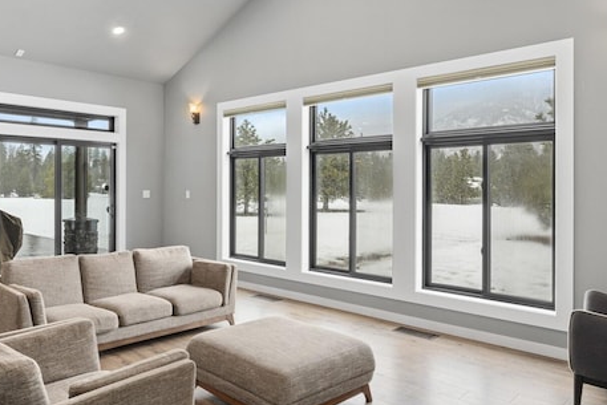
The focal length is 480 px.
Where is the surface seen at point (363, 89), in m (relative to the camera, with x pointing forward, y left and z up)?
(5.14, -0.62, 1.20)

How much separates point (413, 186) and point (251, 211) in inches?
98.7

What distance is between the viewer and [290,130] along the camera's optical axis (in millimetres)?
5806

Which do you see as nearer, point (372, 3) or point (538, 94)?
point (538, 94)

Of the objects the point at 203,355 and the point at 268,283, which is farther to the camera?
the point at 268,283

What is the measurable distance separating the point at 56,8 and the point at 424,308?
517 cm

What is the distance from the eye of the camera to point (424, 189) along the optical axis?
4.88 m

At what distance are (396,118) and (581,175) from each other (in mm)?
1678

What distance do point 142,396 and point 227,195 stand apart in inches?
196

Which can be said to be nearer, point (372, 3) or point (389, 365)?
point (389, 365)

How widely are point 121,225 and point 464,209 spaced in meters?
4.87

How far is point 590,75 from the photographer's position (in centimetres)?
387

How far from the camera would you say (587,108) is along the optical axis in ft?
12.7

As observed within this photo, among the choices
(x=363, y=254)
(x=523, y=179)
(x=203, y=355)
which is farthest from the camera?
(x=363, y=254)

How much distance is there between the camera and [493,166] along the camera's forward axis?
4509 millimetres

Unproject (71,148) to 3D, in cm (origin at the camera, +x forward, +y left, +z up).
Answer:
(650, 329, 77)

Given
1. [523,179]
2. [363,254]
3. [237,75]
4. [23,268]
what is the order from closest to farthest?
[23,268] → [523,179] → [363,254] → [237,75]

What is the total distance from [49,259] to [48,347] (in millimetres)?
1690

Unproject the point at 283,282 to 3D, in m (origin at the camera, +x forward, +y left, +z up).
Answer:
(5.98, 0.26, -0.98)

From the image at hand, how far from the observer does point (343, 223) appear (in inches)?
221

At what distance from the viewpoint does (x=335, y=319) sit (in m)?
4.99

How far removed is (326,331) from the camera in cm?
322

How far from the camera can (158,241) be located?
25.0ft
